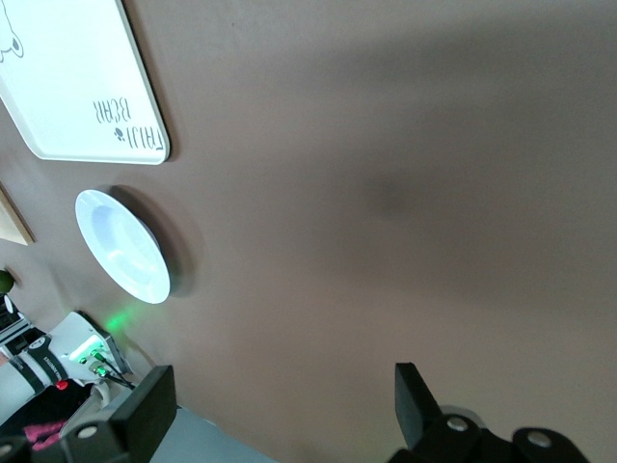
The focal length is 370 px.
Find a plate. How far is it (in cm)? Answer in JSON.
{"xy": [122, 245], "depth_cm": 66.4}
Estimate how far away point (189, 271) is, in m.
0.60
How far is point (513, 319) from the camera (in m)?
0.34
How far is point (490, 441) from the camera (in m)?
0.10
